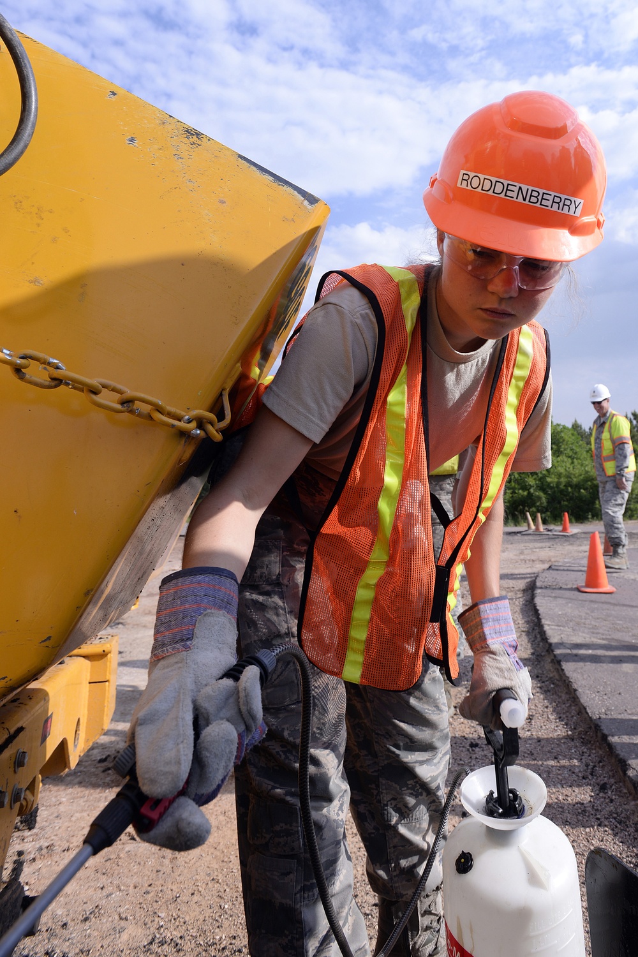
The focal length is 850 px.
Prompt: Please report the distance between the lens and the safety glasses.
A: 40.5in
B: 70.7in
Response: A

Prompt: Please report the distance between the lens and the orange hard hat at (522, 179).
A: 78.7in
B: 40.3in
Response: B

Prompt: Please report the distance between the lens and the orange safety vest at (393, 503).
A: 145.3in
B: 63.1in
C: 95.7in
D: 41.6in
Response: D

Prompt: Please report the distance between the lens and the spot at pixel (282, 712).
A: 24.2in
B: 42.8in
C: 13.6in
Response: B

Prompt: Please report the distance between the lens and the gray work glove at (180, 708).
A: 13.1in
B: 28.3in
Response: B

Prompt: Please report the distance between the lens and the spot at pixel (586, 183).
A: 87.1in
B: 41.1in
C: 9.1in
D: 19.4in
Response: B

